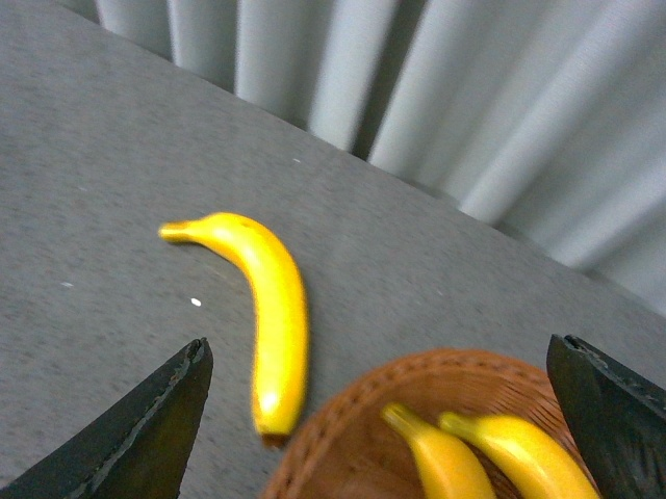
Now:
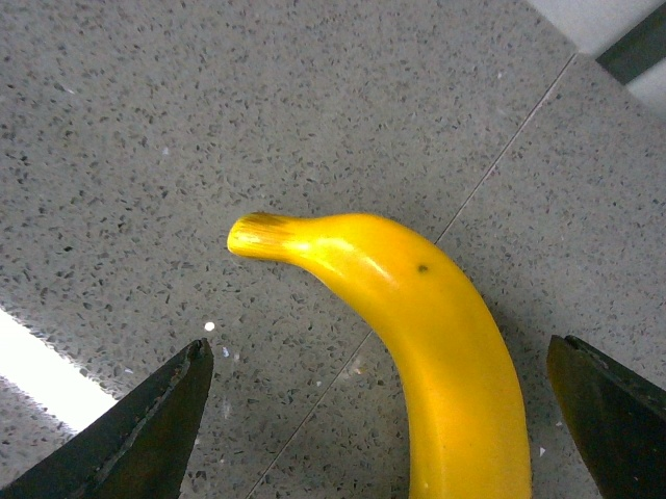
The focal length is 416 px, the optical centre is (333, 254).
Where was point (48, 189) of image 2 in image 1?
[73, 227]
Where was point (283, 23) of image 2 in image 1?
[184, 153]
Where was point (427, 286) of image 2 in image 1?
[248, 231]
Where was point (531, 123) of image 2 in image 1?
[314, 180]
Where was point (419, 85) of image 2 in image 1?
[254, 170]
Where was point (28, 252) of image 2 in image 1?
[65, 252]
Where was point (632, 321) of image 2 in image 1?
[379, 258]
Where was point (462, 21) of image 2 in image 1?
[274, 143]
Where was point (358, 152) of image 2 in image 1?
[224, 199]
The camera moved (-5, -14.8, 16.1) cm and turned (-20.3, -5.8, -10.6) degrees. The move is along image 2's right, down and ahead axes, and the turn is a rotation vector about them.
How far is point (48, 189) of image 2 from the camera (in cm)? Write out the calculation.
Match in image 1: (73, 227)
Lens distortion: small
With the camera's turn undone = (73, 227) rotated by (20.3, 5.8, 10.6) degrees = (127, 27)
Shift in y = 27 − 189 = -162 px
Pixels from centre = 27 − 254 = -227 px
Depth = (focal length × move down − pixels from centre × move ahead) ÷ shift = (416 × (-14.8) − (-227) × 16.1) ÷ (-162) = (-6156.8 − (-3654.7)) ÷ (-162) = -2502.1 ÷ (-162) = 15.4 cm
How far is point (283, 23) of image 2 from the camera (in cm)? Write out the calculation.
Match in image 1: (184, 153)
Lens distortion: small
With the camera's turn undone = (184, 153) rotated by (20.3, 5.8, 10.6) degrees = (247, -47)
Shift in y = -47 − 23 = -70 px
Pixels from centre = -47 − 254 = -301 px
Depth = (focal length × move down − pixels from centre × move ahead) ÷ shift = (416 × (-14.8) − (-301) × 16.1) ÷ (-70) = (-6156.8 − (-4846.1)) ÷ (-70) = -1310.7 ÷ (-70) = 18.7 cm
